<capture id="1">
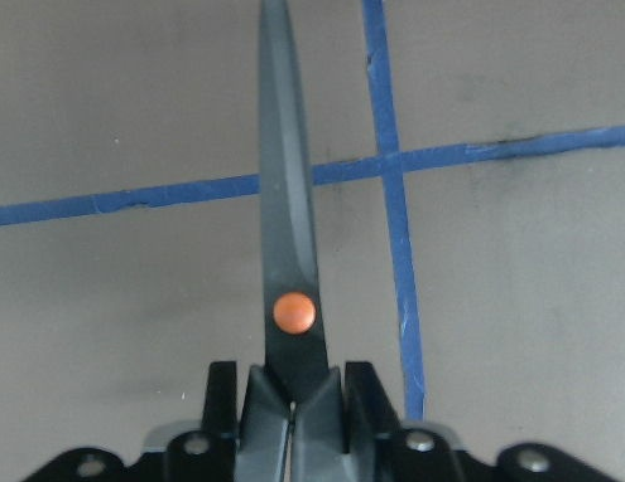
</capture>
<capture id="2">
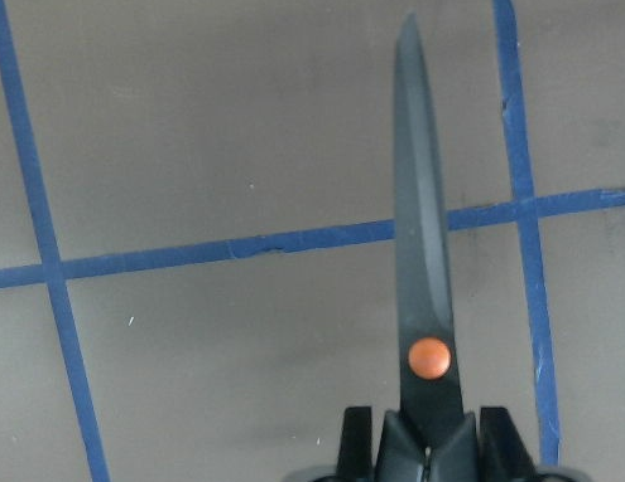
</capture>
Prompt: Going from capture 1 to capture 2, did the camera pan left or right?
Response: Left

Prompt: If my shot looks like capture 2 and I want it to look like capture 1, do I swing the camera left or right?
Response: Right

